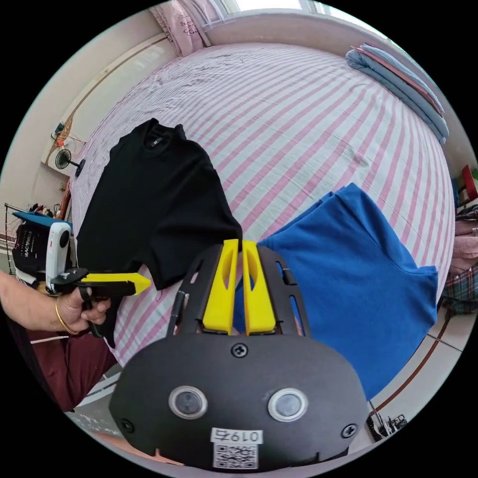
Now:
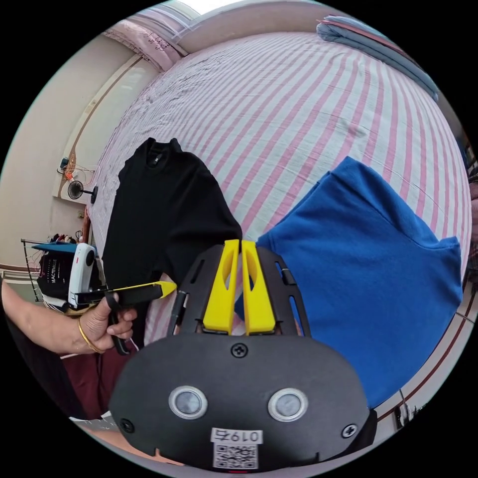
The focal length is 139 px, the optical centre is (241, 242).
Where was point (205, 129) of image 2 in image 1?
[215, 123]
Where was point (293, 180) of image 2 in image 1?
[296, 193]
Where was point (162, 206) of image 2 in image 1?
[153, 193]
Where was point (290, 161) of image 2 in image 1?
[296, 174]
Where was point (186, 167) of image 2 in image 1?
[188, 156]
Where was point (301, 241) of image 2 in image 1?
[298, 252]
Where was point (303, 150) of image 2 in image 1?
[310, 167]
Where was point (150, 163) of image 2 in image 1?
[147, 144]
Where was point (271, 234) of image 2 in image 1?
[270, 241]
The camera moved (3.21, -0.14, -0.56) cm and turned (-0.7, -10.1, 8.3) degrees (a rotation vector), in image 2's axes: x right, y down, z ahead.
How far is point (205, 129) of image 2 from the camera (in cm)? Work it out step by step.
Match in image 1: (215, 123)
Lens distortion: too large to triangulate
Depth by eye: about 28.3 cm
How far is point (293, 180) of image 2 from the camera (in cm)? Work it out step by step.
Match in image 1: (296, 193)
Lens distortion: too large to triangulate
Depth by eye: about 19.4 cm
